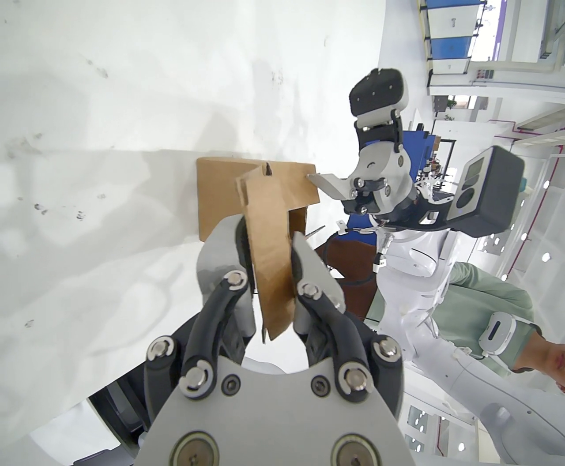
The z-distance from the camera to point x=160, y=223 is 18 cm.
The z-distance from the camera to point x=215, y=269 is 10 cm.
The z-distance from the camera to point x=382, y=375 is 6 cm.
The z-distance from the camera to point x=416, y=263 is 29 cm.
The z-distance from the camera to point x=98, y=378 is 17 cm.
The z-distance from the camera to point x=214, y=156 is 21 cm.
